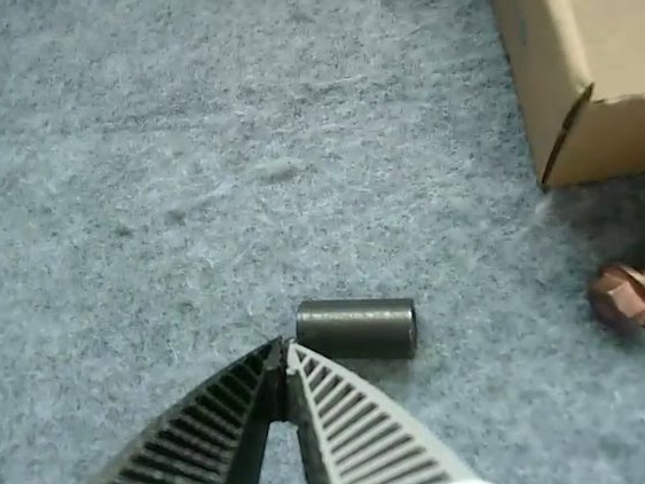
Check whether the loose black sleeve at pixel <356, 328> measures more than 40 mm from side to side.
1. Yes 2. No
2. No
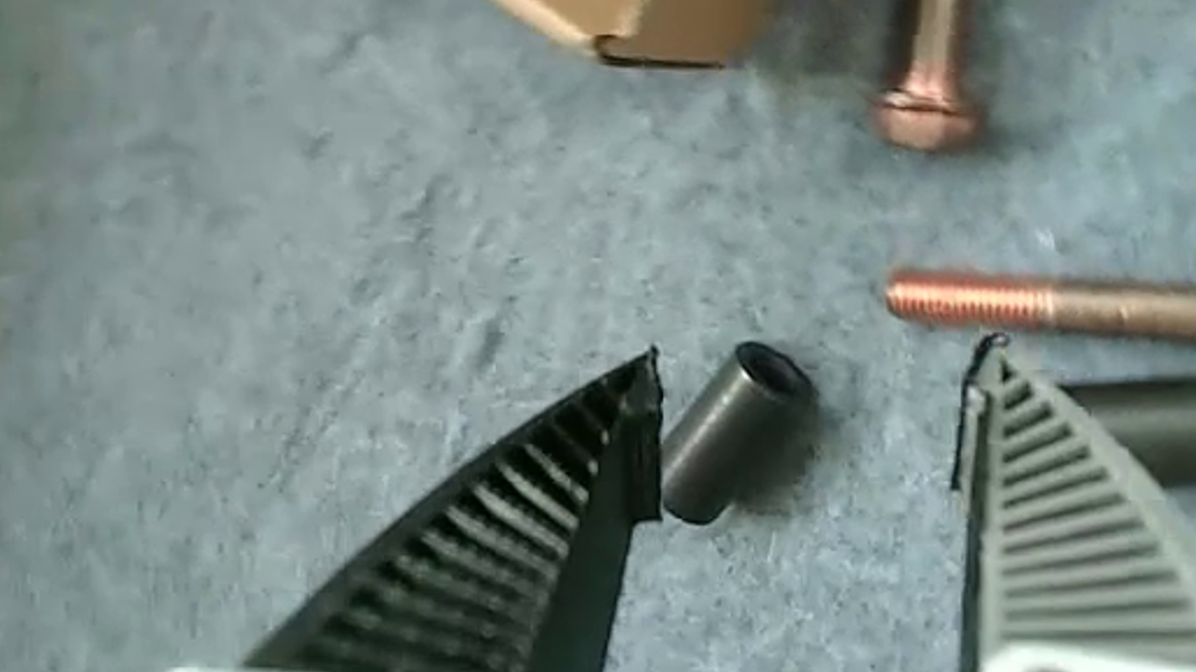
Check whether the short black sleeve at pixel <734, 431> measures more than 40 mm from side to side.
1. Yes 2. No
2. No
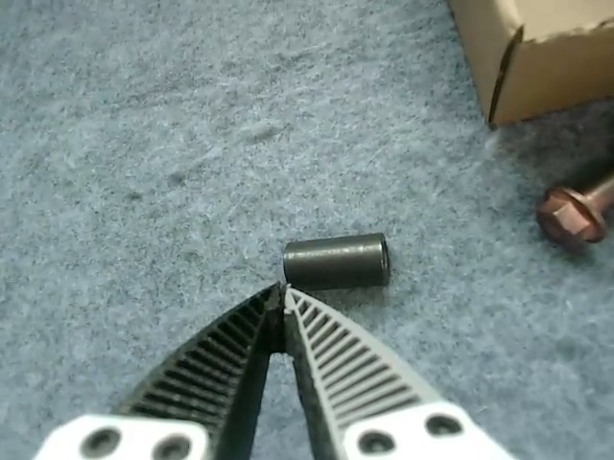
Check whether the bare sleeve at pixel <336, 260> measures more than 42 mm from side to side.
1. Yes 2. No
2. No
